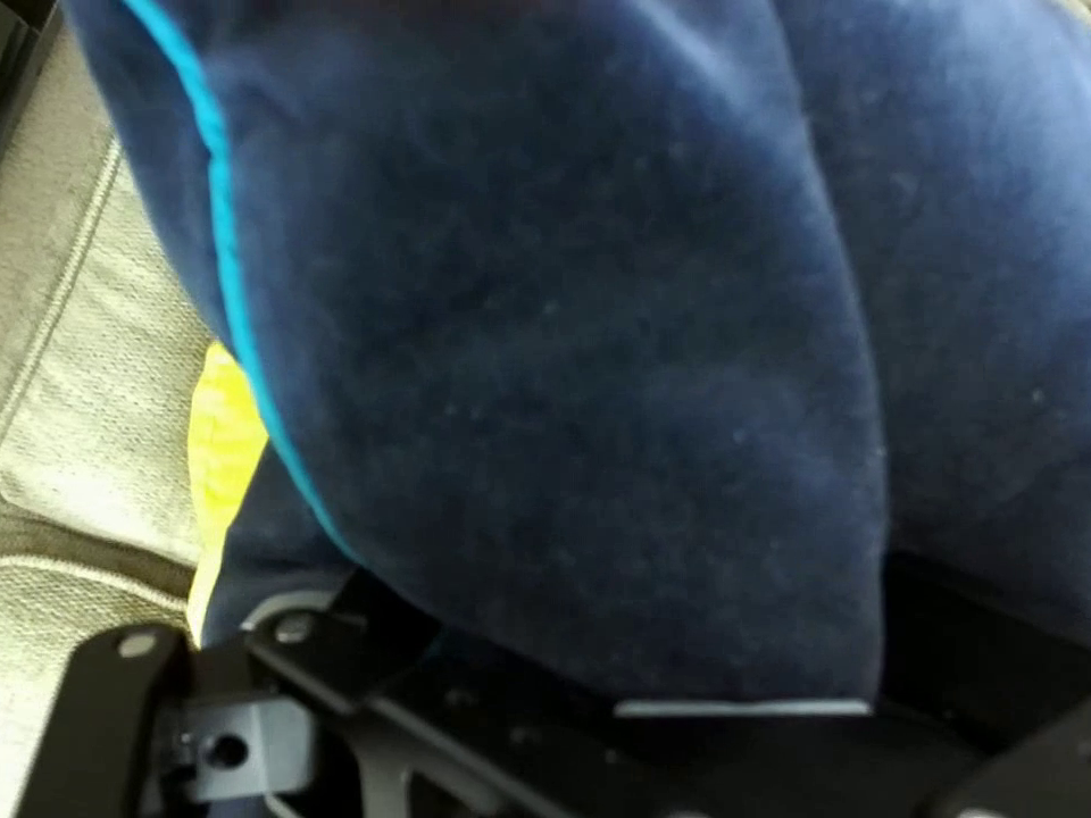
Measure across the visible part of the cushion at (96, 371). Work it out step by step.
Actual size: about 20.7 cm
Endpoints: (88, 533), (108, 151)
Size in the image = sqrt((108 - 88)^2 + (533 - 151)^2) = 383 px
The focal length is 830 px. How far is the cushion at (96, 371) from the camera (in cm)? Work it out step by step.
Distance from the camera = focal length * actual size / size in the image = 830 * 20.7 / 383 = 44.9 cm
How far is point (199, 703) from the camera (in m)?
0.10
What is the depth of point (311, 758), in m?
0.10
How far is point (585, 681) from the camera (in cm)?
9.4
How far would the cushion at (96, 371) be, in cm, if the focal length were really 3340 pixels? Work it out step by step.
Distance from the camera = focal length * actual size / size in the image = 3340 * 20.7 / 383 = 180.5 cm
